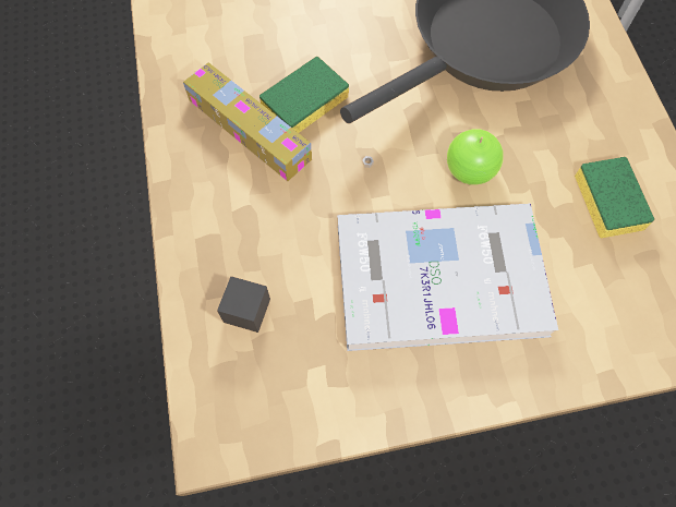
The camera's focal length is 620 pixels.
Let me know the depth of the pan near (x=490, y=43). Answer in mm. A rough figure will do. Answer in a sentence.
That's 891 millimetres.

Farther one, the cube near (x=244, y=304) or the sponge near (x=305, y=94)? Answer in a sentence.
The sponge, it's more distant.

What's the camera depth reading for the book near (x=443, y=277)? Answer in mm. A rough figure will do. Tell me briefly.
717 millimetres, roughly.

Given 4000 millimetres, is the point at (x=122, y=224) nearer the camera than that?
Yes

How far away does the point at (x=94, y=486) sit from the point where this was shot? Answer in mm. A rough figure will do. Tell me briefly.
Estimated at 1486 millimetres.

